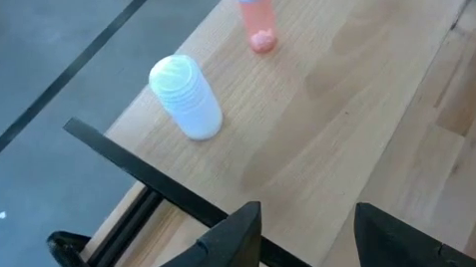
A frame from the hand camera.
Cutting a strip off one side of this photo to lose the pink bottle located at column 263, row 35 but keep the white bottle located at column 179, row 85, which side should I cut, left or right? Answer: right
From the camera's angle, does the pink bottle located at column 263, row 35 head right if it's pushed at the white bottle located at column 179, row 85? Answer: no
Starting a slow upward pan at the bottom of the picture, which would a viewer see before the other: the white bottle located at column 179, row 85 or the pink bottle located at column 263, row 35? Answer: the white bottle
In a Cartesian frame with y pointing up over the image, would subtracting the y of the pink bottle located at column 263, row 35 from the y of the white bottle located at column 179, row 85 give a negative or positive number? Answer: negative
